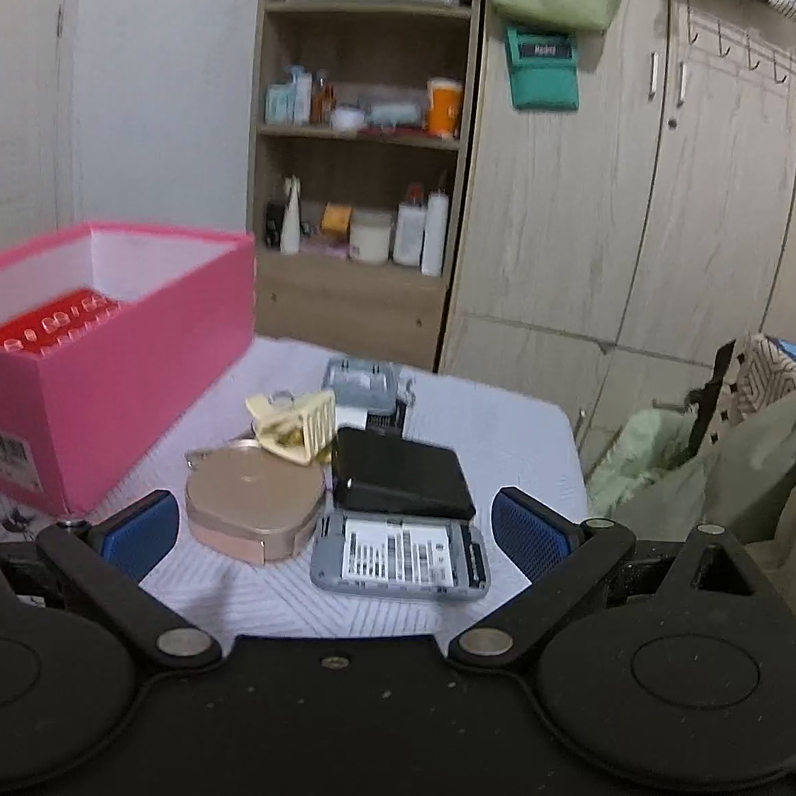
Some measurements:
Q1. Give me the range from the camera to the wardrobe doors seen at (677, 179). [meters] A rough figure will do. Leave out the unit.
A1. 0.84

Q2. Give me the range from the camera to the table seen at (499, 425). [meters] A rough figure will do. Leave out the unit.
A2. 0.42

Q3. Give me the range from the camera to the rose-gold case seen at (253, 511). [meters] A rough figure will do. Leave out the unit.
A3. 0.27

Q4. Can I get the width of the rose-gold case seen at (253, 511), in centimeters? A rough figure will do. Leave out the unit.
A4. 8

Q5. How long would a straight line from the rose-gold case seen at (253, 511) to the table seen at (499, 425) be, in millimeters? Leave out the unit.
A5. 245

